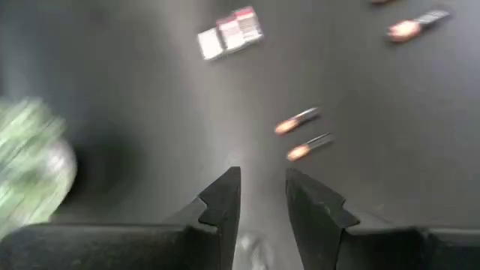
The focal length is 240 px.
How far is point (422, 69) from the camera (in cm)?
24.1
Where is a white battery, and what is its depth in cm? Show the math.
Pixel: (208, 40)
Edges: (200, 47), (220, 40)
Apparent size = √((220 − 200)² + (47 − 40)²) = 21 px
Actual size ≈ 2.4 cm
Depth = focal length × actual size / apparent size = 240 × 2.4 / 21 = 27.4 cm
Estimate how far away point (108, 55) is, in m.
0.306
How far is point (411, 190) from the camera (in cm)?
22.9
